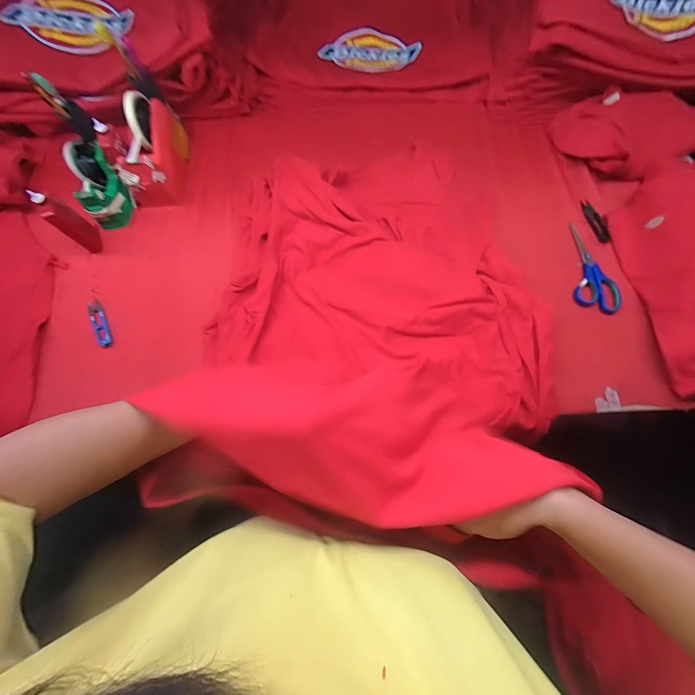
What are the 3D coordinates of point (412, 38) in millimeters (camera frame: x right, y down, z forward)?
(153, -731, 700)

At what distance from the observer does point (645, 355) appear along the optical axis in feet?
1.60

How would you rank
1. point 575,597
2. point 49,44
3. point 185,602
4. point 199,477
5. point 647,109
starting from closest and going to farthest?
point 185,602, point 199,477, point 575,597, point 49,44, point 647,109

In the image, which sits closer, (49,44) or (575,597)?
(575,597)

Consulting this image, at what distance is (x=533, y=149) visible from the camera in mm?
638

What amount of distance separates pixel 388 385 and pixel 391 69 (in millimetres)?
773

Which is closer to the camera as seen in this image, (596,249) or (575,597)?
(575,597)

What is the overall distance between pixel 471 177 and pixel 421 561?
0.64 meters

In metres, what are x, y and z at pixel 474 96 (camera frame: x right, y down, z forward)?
(0.281, -0.555, 0.655)

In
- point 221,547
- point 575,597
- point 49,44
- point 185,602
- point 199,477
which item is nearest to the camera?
point 185,602

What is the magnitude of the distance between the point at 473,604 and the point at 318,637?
0.10 m

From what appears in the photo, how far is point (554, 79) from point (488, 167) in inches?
8.00

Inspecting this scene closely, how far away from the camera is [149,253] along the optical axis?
1.842ft

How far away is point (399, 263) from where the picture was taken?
20.44 inches

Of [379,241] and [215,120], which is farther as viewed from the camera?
[215,120]

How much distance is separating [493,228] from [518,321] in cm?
19.3

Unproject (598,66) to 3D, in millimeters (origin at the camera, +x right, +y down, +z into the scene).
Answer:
(473, -531, 558)

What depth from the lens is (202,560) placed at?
21.3 cm

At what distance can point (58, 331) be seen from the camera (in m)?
0.50

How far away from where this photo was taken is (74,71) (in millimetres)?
590

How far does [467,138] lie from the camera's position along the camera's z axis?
639mm

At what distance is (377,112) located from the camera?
0.63 m

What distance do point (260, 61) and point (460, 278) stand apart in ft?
2.03
